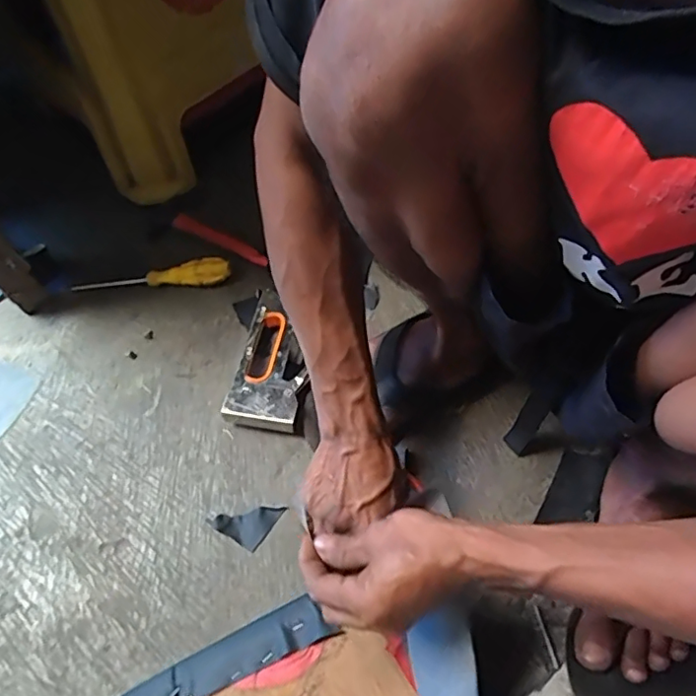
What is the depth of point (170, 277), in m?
0.71
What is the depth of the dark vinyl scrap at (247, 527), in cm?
57.7
